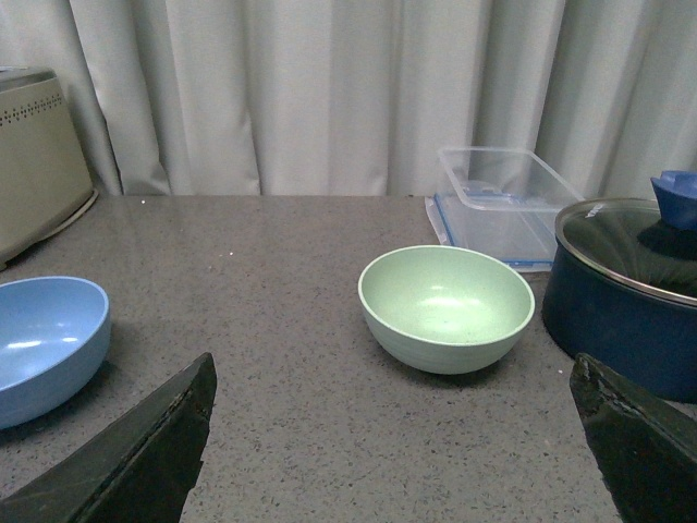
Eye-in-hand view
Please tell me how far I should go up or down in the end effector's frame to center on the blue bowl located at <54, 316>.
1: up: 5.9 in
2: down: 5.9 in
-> 2: down: 5.9 in
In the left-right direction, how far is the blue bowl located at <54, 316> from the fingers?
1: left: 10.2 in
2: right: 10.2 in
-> 1: left: 10.2 in
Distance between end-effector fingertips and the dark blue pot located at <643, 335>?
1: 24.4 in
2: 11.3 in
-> 2: 11.3 in
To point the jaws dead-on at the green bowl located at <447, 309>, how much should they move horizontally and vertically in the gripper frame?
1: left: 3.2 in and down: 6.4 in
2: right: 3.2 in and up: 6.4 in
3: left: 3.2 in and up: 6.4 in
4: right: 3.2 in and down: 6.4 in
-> 4: right: 3.2 in and down: 6.4 in
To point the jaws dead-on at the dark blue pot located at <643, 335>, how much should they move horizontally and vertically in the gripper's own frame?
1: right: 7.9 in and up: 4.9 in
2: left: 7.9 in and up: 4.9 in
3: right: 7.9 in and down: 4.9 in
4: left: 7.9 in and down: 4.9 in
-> 3: right: 7.9 in and down: 4.9 in
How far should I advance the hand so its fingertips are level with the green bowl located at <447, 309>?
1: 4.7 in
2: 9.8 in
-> 2: 9.8 in
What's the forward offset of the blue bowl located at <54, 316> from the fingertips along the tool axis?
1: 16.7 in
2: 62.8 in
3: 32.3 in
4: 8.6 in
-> 4: 8.6 in
